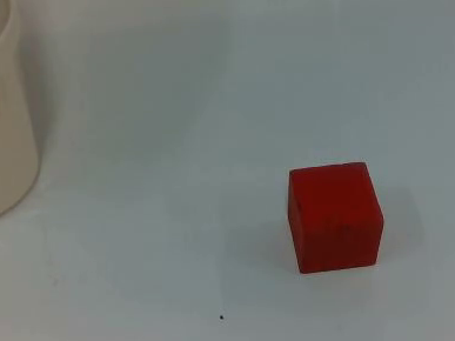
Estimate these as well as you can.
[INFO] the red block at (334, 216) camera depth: 427 millimetres.
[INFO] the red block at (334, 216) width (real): 60 millimetres.
